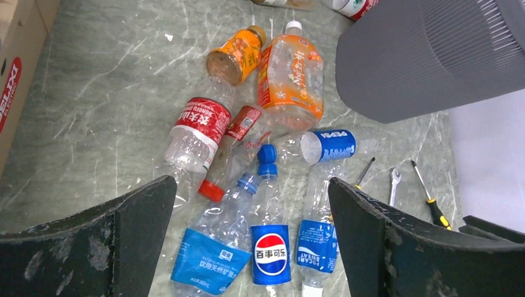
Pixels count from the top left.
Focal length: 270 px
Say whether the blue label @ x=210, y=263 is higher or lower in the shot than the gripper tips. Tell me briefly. The blue label @ x=210, y=263 is lower in the shot.
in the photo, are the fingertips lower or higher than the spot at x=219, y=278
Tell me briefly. The fingertips are higher in the photo.
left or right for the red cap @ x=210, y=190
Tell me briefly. For the red cap @ x=210, y=190, it's left.
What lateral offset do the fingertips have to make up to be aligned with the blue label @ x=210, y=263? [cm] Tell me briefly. It comes to 5.9 cm to the left.
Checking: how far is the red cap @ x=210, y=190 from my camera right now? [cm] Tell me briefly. Close to 35.1 cm.
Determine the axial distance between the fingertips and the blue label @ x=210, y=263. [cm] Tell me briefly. The blue label @ x=210, y=263 is 2.0 cm ahead.
